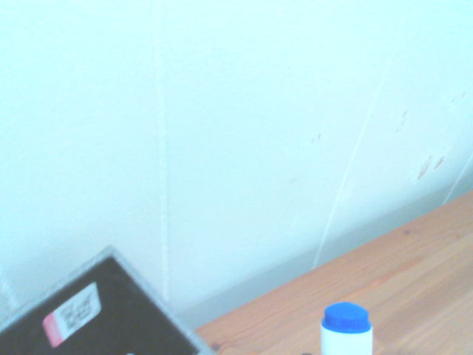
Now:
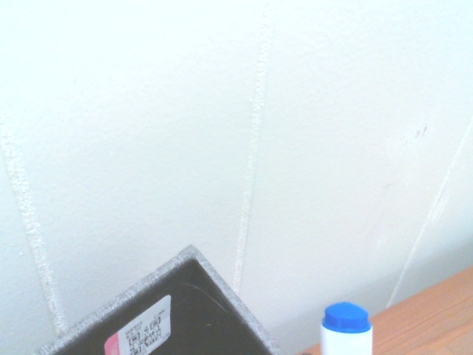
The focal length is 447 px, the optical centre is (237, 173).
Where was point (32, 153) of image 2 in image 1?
out of view
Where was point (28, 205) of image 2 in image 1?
out of view
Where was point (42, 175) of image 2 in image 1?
out of view
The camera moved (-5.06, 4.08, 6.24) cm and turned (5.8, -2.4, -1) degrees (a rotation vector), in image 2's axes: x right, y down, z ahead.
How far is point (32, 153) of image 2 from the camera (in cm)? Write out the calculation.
Same point in image 1: out of view, so can't triangulate
Depth ≈ 20.8 cm
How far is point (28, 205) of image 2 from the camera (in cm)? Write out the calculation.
Same point in image 1: out of view, so can't triangulate
Depth ≈ 22.0 cm
